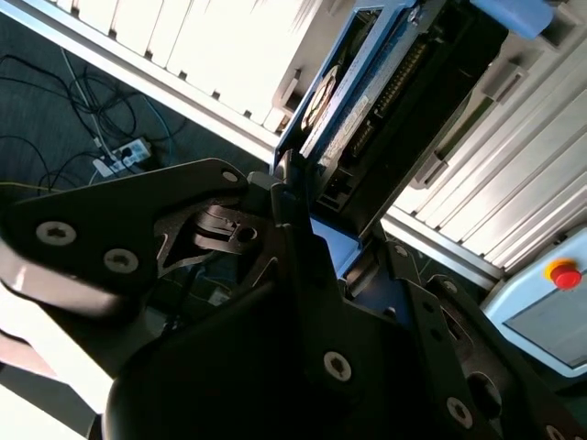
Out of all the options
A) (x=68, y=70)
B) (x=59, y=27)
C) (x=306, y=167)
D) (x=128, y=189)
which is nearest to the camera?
(x=128, y=189)

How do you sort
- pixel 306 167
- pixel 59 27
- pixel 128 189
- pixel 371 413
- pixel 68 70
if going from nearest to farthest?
pixel 371 413 < pixel 128 189 < pixel 306 167 < pixel 59 27 < pixel 68 70

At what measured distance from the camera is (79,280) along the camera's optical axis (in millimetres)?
63

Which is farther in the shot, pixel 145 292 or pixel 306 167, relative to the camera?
pixel 306 167

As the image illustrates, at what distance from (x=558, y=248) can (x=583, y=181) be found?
0.08 meters

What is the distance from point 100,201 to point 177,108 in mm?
361

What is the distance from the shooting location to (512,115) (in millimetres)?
385

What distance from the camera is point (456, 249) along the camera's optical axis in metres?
0.48

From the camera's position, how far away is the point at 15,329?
0.07 metres

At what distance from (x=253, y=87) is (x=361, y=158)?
11.62 inches

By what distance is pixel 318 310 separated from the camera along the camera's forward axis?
77 millimetres

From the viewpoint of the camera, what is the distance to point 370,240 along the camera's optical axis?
13.6 cm

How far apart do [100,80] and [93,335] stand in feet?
4.68

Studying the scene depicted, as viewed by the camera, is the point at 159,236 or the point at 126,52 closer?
the point at 159,236

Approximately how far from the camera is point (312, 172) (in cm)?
14.7

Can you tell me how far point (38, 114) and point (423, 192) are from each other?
1450mm

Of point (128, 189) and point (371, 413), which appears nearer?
point (371, 413)

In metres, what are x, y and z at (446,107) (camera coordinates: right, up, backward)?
(0.051, 0.037, -0.119)

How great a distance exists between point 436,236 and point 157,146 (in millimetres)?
1157

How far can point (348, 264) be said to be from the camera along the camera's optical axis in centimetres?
13.3

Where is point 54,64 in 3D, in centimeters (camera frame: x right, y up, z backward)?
(-81.2, 52.7, -122.7)

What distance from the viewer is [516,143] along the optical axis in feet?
1.32

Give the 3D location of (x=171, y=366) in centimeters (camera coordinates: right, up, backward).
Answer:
(-2.0, -2.4, -6.0)
